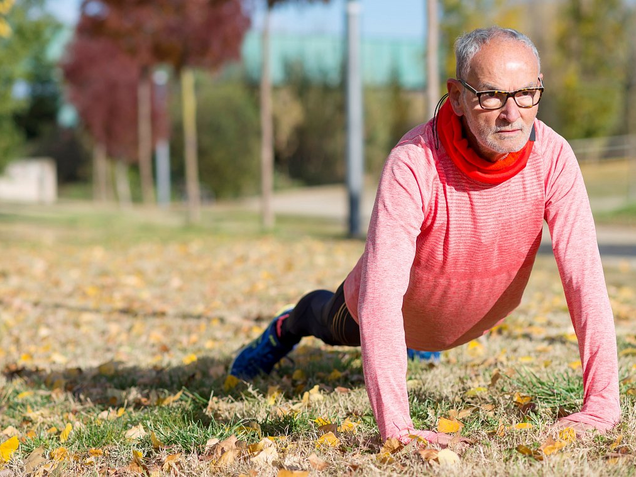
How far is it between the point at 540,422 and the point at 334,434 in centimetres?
73

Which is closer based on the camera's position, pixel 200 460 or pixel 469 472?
pixel 469 472

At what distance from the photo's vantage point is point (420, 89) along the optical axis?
3958cm

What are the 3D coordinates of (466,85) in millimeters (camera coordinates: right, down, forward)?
(464, -479, 2461)

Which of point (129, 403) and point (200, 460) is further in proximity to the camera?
point (129, 403)

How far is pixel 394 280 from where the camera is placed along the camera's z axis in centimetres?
247

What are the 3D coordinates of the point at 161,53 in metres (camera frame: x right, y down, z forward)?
(-3.38, -3.99, 17.06)

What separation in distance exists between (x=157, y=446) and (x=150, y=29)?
14.9 m

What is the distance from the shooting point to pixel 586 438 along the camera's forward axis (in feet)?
8.38

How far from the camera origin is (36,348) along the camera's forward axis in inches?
206

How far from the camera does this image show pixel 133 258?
33.5ft

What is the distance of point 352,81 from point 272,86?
23.0m

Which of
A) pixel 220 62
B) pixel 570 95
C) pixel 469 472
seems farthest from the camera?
pixel 570 95

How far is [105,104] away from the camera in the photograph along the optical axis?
1050 inches

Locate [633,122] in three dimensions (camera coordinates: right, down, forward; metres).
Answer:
(7.61, -2.79, 18.94)

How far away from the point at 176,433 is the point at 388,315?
1.08 metres

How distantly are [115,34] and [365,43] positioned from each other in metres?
25.1

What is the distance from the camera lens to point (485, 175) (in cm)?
254

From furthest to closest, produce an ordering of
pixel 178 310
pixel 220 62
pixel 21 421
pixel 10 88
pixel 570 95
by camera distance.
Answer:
1. pixel 570 95
2. pixel 10 88
3. pixel 220 62
4. pixel 178 310
5. pixel 21 421

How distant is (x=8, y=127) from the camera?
89.9 feet

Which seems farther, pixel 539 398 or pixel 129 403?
pixel 129 403

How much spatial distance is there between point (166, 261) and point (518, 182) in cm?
766

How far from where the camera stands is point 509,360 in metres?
4.18
